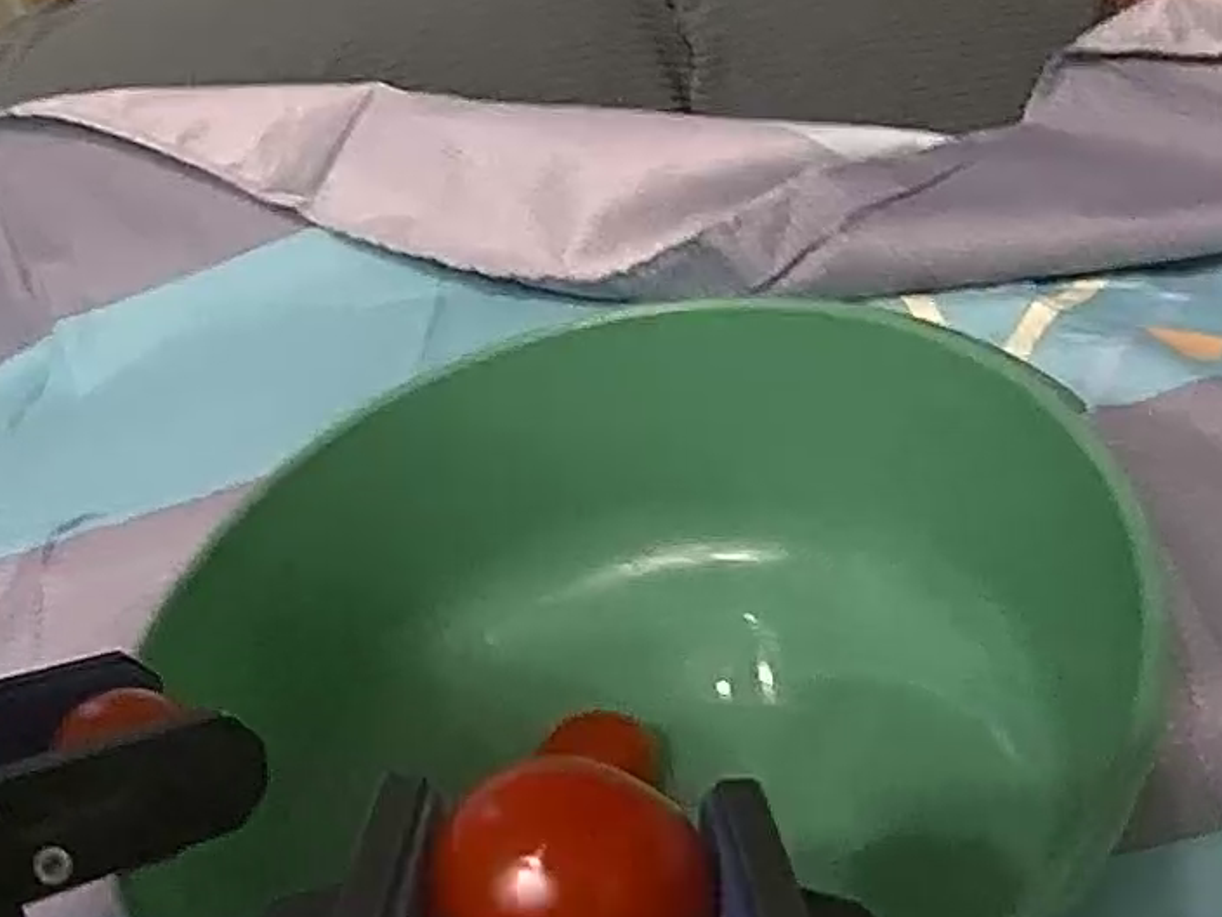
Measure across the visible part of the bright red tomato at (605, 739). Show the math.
Physical size: about 2.5 cm
Edges: (556, 725), (661, 756)
Size in pixels = sqrt((661 - 556)^2 + (756 - 725)^2) = 109 px
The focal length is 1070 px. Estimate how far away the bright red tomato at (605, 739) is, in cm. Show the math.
Distance from the camera = focal length * physical size / size in pixels = 1070 * 2.5 / 109 = 24.5 cm
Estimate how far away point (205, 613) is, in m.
0.236
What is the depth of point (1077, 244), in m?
0.366
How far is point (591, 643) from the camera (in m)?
0.285
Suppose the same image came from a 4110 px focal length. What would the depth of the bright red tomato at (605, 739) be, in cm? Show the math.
Distance from the camera = focal length * physical size / size in pixels = 4110 * 2.5 / 109 = 94.3 cm
